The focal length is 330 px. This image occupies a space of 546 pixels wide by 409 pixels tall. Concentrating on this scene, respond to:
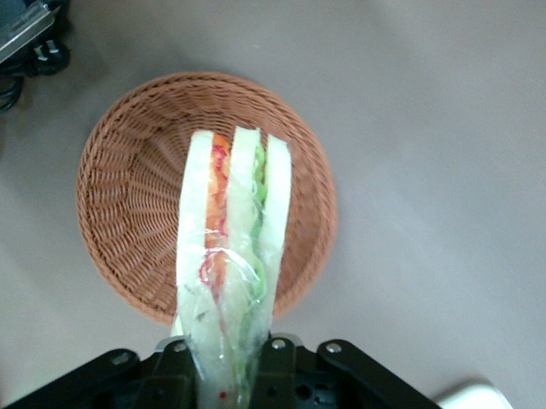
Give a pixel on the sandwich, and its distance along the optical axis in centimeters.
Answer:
(229, 256), 12.4 centimeters

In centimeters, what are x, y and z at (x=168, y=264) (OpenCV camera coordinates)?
(-13.6, 7.1, 42.1)

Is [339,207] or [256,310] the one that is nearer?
[256,310]

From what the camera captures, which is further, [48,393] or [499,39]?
[499,39]

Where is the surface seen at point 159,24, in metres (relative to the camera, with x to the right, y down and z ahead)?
(-0.135, -0.214, 0.381)

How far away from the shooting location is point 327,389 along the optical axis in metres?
0.103

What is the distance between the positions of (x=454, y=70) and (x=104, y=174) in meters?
0.412

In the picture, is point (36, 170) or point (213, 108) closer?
point (213, 108)

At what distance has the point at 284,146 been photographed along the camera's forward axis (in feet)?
0.510

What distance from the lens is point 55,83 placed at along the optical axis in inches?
15.94

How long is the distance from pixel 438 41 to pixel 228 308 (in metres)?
0.379

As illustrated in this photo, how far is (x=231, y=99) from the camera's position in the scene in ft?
1.148

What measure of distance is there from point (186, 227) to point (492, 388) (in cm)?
48.6

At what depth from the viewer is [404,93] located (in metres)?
0.371

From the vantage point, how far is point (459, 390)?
0.429 m

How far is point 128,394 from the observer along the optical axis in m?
0.103

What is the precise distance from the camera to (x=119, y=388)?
101 millimetres

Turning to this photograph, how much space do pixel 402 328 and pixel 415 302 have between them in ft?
0.130
